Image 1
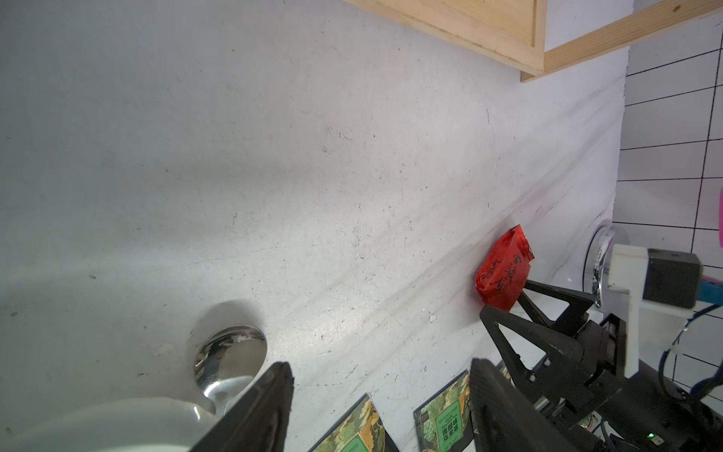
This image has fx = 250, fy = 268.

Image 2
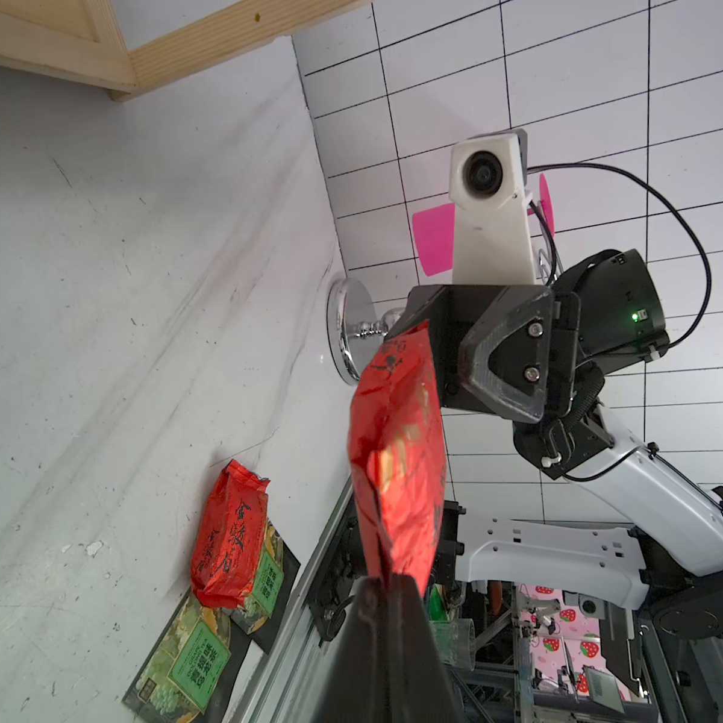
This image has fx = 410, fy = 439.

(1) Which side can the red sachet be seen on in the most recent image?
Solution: left
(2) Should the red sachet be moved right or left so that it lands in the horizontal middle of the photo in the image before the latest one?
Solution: left
